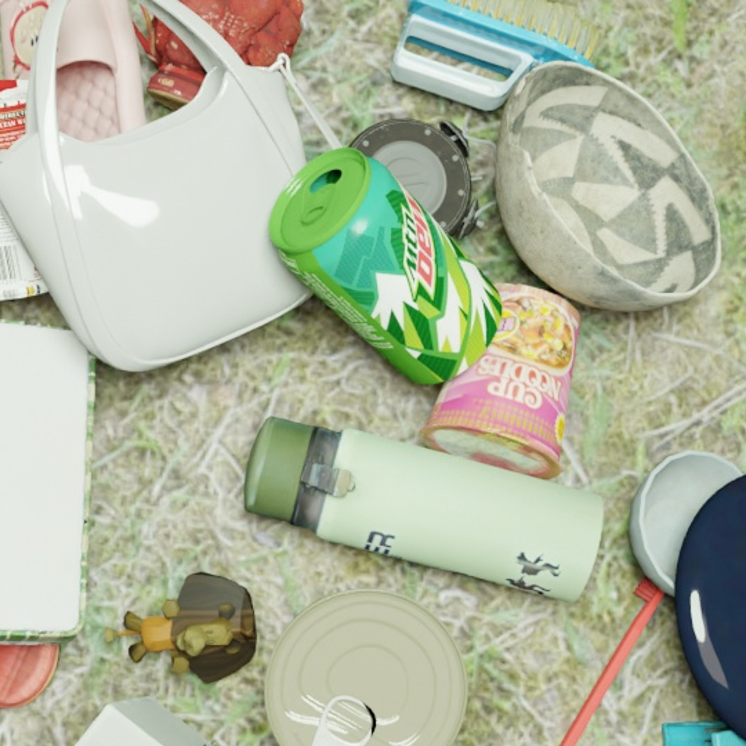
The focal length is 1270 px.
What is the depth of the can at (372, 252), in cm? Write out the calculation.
Opposite edges: (294, 176), (478, 359)
Actual span parallel to the image plane: about 16.0 cm
Span in pixels = sqrt((478 - 294)^2 + (359 - 176)^2) = 260 px
Depth = focal length * actual span / span in pixels = 1270 * 16.0 / 260 = 78.2 cm
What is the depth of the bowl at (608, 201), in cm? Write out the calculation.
Opposite edges: (601, 71), (603, 310)
Actual span parallel to the image plane: about 15.9 cm
Span in pixels = sqrt((603 - 601)^2 + (310 - 71)^2) = 239 px
Depth = focal length * actual span / span in pixels = 1270 * 15.9 / 239 = 84.5 cm
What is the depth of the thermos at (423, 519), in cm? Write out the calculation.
Opposite edges: (247, 463), (597, 553)
Actual span parallel to the image plane: about 23.8 cm
Span in pixels = sqrt((597 - 247)^2 + (553 - 463)^2) = 361 px
Depth = focal length * actual span / span in pixels = 1270 * 23.8 / 361 = 83.7 cm
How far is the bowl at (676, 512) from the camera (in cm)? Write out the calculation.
Opposite edges: (713, 453), (643, 574)
Actual span parallel to the image plane: about 9.5 cm
Span in pixels = sqrt((713 - 643)^2 + (574 - 453)^2) = 140 px
Depth = focal length * actual span / span in pixels = 1270 * 9.5 / 140 = 86.2 cm
